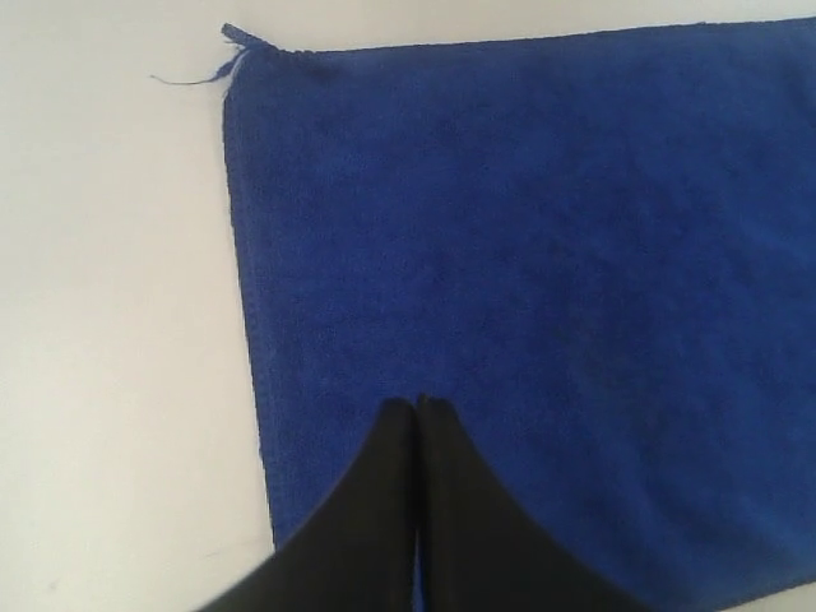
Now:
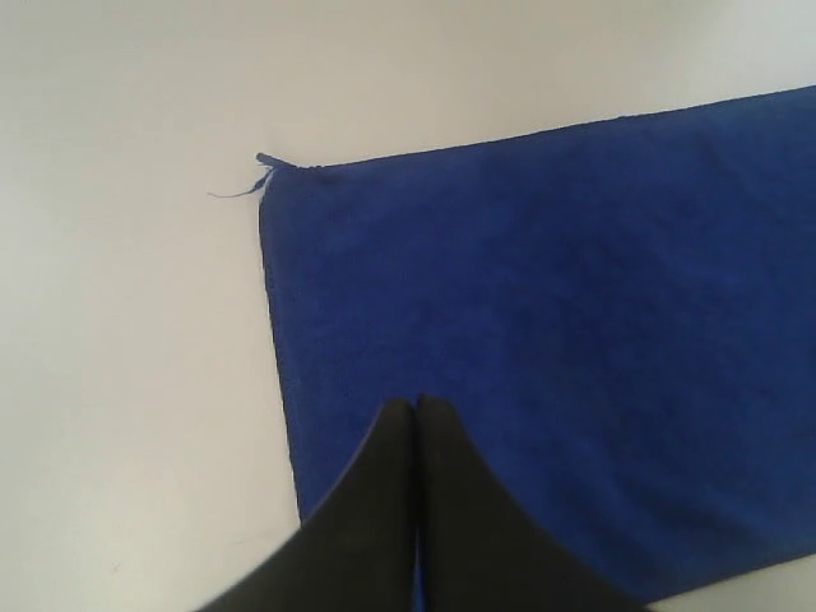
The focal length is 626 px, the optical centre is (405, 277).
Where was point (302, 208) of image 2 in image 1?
[284, 111]
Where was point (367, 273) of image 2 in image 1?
[368, 212]
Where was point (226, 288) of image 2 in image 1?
[178, 218]
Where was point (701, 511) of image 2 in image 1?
[736, 530]
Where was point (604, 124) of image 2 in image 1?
[679, 30]
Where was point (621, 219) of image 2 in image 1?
[686, 165]
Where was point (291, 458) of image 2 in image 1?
[262, 452]
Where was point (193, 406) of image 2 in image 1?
[134, 377]
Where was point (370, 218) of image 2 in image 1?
[374, 135]
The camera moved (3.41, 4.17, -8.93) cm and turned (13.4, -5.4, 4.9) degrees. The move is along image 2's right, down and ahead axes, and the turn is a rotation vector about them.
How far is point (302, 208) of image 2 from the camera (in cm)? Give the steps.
Match in image 1: (284, 111)
Lens distortion: small
Without the rotation = (284, 111) rotated by (-13.4, 5.4, -4.9) degrees = (340, 270)
Disparity in y = 270 - 208 = 62 px
Pixels from centre = 270 - 277 = -7 px
Depth = (focal length * move down - pixels from centre * move ahead) / disparity = (626 * 4.17 - (-7) * (-8.93)) / 62 = (2610.42 - 62.51) / 62 = 2547.91 / 62 = 41.1 cm
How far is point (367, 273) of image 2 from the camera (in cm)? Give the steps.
Match in image 1: (368, 212)
Lens distortion: small
Without the rotation = (368, 212) rotated by (-13.4, 5.4, -4.9) degrees = (428, 360)
Disparity in y = 360 - 273 = 87 px
Pixels from centre = 360 - 277 = 83 px
Depth = (focal length * move down - pixels from centre * move ahead) / disparity = (626 * 4.17 - 83 * (-8.93)) / 87 = (2610.42 - (-741.19)) / 87 = 3351.61 / 87 = 38.5 cm
